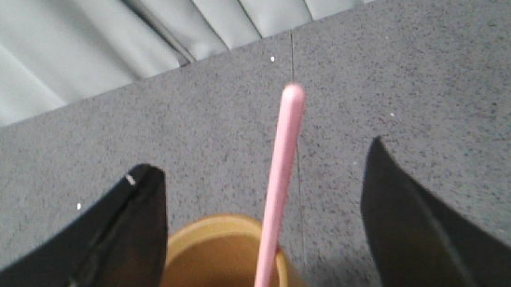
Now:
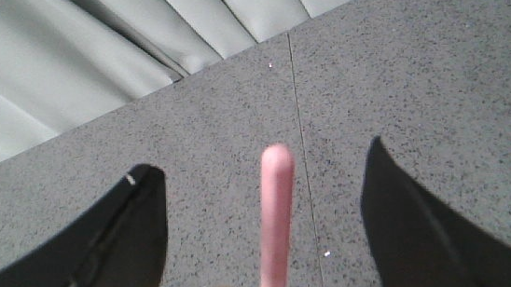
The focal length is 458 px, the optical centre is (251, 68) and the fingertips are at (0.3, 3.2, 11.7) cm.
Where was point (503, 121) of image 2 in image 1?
[471, 122]
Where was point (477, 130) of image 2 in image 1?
[449, 128]
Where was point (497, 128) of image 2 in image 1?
[466, 127]
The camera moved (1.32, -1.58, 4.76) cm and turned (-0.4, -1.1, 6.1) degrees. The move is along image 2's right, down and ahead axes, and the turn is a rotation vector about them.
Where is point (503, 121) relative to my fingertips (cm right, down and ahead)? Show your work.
In image 1: (471, 122)
Lens distortion: small
Corrected for the turn = (471, 122) rotated by (0.4, 1.1, -6.1) degrees = (486, 95)
Parallax in y = 95 - 121 = -26 px
Pixels from centre = 95 - 68 = 27 px
Depth = (focal length × move down - pixels from centre × move ahead) / parallax = (458 × (-1.58) - 27 × 4.76) / (-26) = (-723.64 - 128.52) / (-26) = -852.16 / (-26) = 32.8 cm
Right of the camera ≈ 17.8 cm
Down from the camera ≈ 3.8 cm
Offset = (right, down, depth) - fingertips = (17.8, 3.8, 32.8) - (0.3, 3.2, 11.7) = (17.5, 0.6, 21.1) cm
Would the fingertips close on that exact spot? no
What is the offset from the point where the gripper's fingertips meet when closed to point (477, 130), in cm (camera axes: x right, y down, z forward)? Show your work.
In image 1: (449, 128)
Lens distortion: small
Corrected for the turn = (449, 128) rotated by (0.4, 1.1, -6.1) degrees = (465, 103)
Parallax in y = 103 - 130 = -27 px
Pixels from centre = 103 - 68 = 35 px
Depth = (focal length × move down - pixels from centre × move ahead) / parallax = (458 × (-1.58) - 35 × 4.76) / (-27) = (-723.64 - 166.6) / (-27) = -890.24 / (-27) = 33.0 cm
Right of the camera ≈ 16.1 cm
Down from the camera ≈ 4.5 cm
Offset = (right, down, depth) - fingertips = (16.1, 4.5, 33.0) - (0.3, 3.2, 11.7) = (15.8, 1.3, 21.3) cm
Would the fingertips close on that exact spot? no
